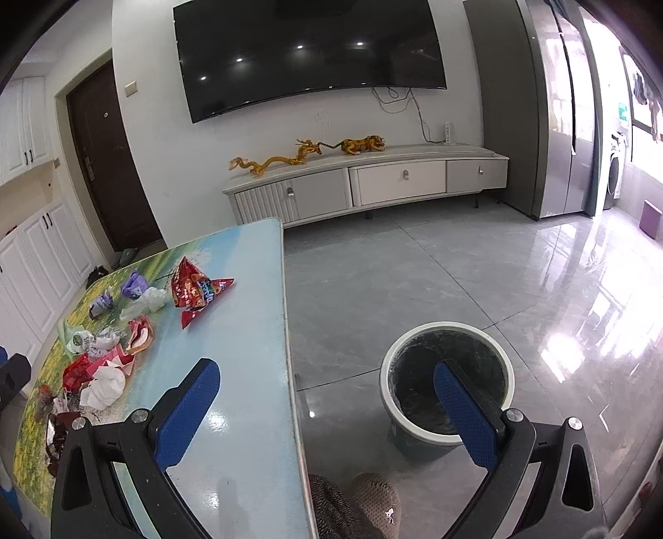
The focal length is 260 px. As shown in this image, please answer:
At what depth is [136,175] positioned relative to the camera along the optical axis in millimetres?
1611

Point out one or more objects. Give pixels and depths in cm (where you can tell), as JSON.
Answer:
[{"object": "trash bin", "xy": [446, 431]}, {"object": "white tissue", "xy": [106, 386]}, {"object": "red snack bag", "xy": [197, 290], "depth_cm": 30.1}, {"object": "knitted slipper", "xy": [373, 502]}]

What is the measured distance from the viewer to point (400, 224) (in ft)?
4.581

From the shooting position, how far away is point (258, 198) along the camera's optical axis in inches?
46.64

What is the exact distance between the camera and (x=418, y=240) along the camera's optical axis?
1237 mm

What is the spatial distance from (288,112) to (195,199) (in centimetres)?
77.2

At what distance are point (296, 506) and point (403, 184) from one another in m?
1.460

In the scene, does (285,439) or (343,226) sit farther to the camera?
(343,226)

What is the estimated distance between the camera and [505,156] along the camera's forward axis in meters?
1.284

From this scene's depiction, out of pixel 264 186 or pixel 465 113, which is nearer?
pixel 264 186

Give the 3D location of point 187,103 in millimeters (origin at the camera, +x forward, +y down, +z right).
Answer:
(1005, -1067, -805)

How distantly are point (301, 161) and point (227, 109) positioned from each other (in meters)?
0.532

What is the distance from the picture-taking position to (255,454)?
0.171 meters

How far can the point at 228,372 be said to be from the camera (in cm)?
24.5

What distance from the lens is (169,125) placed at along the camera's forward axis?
1.054 metres

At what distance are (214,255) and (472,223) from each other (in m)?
1.374

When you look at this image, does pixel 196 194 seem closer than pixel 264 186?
No

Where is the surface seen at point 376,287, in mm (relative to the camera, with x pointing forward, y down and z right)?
(1023, -7, 199)
